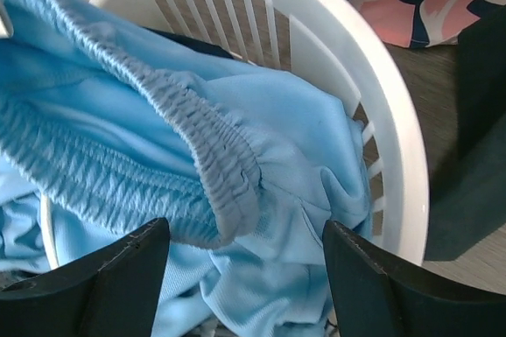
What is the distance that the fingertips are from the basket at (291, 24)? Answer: 14.9 cm
